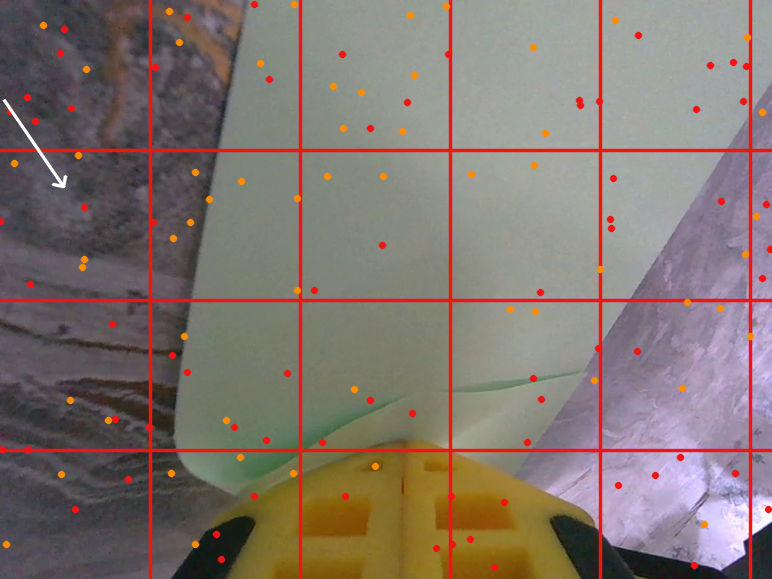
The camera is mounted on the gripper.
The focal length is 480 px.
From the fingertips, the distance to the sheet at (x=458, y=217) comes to two inches.
